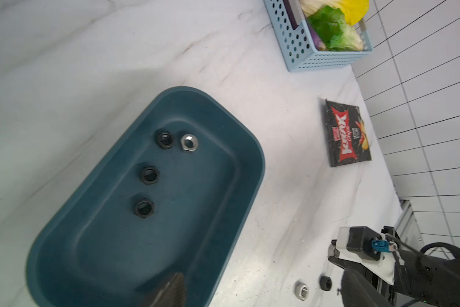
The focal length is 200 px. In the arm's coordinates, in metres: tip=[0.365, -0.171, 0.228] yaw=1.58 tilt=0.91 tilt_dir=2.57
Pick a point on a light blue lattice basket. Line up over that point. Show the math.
Light blue lattice basket: at (304, 58)
Where the gripper would land: (167, 242)
Offset right in the image ≈ 0.216 m
Offset up in the image ≈ 0.331 m
Image right, in the arm's axes = (cos(yaw), sin(yaw)) = (cos(1.58), sin(1.58)) = (-0.009, 1.000)
Image up, in the arm's axes = (-sin(yaw), cos(yaw)) = (-1.000, -0.009)
Move = offset right * image right + offset up * image up = 0.216 * (-0.009, 1.000) + 0.331 * (-1.000, -0.009) = (-0.333, 0.213) m
Goal = tip + move = (0.365, -0.171) + (-0.333, 0.213) = (0.032, 0.042) m
Length of the move = sqrt((-0.333)^2 + 0.213^2) = 0.395 m
Already lined up (within 0.02 m)? 0.395 >= 0.02, so no
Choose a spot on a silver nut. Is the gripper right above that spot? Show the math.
Silver nut: at (190, 142)
Where the gripper would land: (167, 242)
Offset right in the image ≈ 0.016 m
Offset up in the image ≈ 0.131 m
Image right, in the arm's axes = (cos(yaw), sin(yaw)) = (cos(1.58), sin(1.58)) = (-0.009, 1.000)
Image up, in the arm's axes = (-sin(yaw), cos(yaw)) = (-1.000, -0.009)
Move = offset right * image right + offset up * image up = 0.016 * (-0.009, 1.000) + 0.131 * (-1.000, -0.009) = (-0.131, 0.015) m
Goal = tip + move = (0.365, -0.171) + (-0.131, 0.015) = (0.234, -0.156) m
Length of the move = sqrt((-0.131)^2 + 0.015^2) = 0.132 m
Lined up (within 0.02 m)? 0.132 >= 0.02, so no
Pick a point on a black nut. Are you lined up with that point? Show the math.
Black nut: at (325, 282)
Where the gripper would land: (167, 242)
Offset right in the image ≈ 0.299 m
Offset up in the image ≈ -0.085 m
Image right, in the arm's axes = (cos(yaw), sin(yaw)) = (cos(1.58), sin(1.58)) = (-0.009, 1.000)
Image up, in the arm's axes = (-sin(yaw), cos(yaw)) = (-1.000, -0.009)
Move = offset right * image right + offset up * image up = 0.299 * (-0.009, 1.000) + (-0.085) * (-1.000, -0.009) = (0.082, 0.300) m
Goal = tip + move = (0.365, -0.171) + (0.082, 0.300) = (0.447, 0.129) m
Length of the move = sqrt(0.082^2 + 0.300^2) = 0.311 m
Lined up (within 0.02 m)? 0.311 >= 0.02, so no
